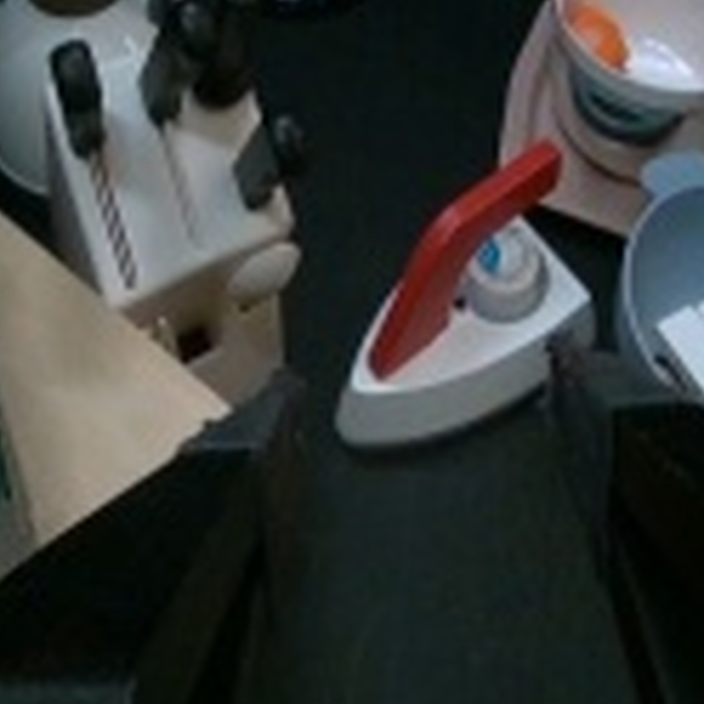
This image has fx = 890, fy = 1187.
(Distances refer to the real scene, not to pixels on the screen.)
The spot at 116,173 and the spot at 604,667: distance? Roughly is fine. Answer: 9 inches
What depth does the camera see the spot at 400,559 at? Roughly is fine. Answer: 14 inches
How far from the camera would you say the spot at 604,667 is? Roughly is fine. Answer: 13 inches
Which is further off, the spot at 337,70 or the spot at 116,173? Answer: the spot at 337,70
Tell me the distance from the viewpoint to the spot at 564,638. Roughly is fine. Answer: 13 inches
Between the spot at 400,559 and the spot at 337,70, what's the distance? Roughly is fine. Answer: 9 inches
